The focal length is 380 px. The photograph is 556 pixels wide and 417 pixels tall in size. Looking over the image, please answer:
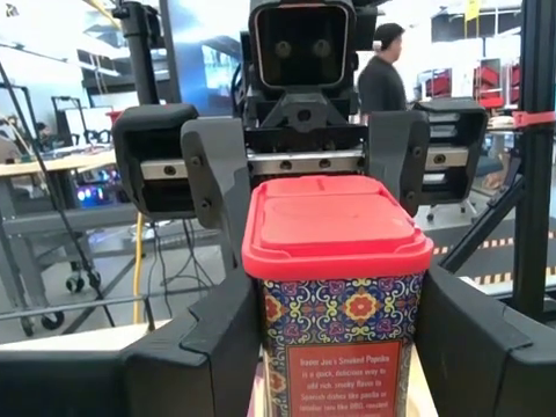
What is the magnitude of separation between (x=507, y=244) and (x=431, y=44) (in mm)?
3062

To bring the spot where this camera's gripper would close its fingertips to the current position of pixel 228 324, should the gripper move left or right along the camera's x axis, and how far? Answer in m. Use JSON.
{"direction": "left", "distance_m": 0.026}

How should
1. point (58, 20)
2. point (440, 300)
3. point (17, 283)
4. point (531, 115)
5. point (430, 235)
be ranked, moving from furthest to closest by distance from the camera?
1. point (58, 20)
2. point (430, 235)
3. point (17, 283)
4. point (531, 115)
5. point (440, 300)

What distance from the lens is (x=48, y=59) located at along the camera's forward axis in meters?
4.54

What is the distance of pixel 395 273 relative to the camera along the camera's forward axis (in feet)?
0.28

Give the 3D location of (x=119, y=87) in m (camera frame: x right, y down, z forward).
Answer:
(-1.949, -1.499, 4.783)

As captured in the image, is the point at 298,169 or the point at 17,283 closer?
the point at 298,169

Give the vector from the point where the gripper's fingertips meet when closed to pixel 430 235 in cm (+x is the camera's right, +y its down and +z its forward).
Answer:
(119.2, 19.6, 278.9)

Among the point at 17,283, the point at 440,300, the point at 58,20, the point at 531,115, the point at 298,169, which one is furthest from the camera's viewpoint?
the point at 58,20

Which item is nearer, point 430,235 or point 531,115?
point 531,115

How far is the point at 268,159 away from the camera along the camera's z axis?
186 millimetres

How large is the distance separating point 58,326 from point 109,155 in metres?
1.15

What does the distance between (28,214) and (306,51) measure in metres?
2.63

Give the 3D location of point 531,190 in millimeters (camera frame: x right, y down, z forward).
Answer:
(349, -25, 491)

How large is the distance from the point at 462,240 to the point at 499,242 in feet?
8.16

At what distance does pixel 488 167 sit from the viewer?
2897 mm

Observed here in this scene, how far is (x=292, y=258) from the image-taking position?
8.5 cm

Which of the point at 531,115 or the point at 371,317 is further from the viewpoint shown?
the point at 531,115

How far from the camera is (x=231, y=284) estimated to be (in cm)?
8.7

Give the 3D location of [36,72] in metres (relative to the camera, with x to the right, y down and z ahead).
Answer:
(-2.801, -1.584, 4.542)

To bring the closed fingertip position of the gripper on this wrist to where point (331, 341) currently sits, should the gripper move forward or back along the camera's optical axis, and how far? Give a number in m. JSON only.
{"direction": "back", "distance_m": 0.019}

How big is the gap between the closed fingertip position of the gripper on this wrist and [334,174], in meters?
0.09

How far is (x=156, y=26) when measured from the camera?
34.19 inches

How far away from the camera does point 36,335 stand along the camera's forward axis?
2.30m

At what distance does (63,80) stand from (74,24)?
0.66m

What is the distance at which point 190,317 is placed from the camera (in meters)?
0.07

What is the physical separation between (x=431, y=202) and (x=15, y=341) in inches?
107.31
